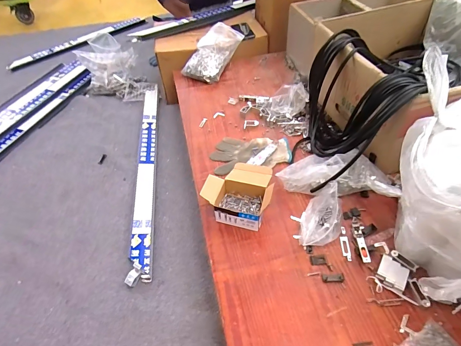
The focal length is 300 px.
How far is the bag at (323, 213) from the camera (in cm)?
67.5
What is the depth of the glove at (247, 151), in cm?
87.3
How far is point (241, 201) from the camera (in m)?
0.715
